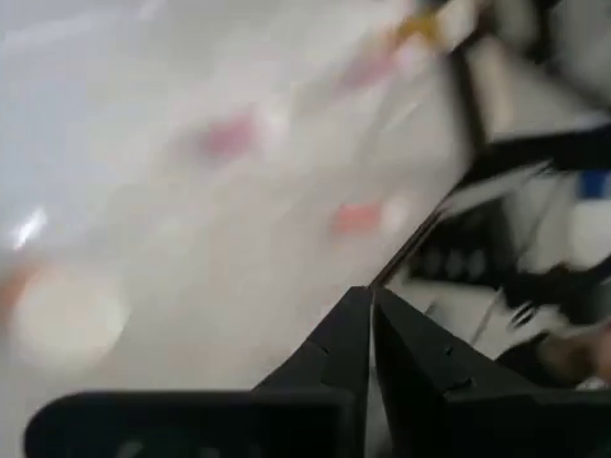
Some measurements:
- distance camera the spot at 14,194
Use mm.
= 237
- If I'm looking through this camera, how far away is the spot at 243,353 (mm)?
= 348
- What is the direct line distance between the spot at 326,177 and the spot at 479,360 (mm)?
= 343
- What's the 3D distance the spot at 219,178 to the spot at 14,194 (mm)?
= 128
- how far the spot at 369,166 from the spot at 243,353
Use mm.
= 232
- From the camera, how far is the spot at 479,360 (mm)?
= 65
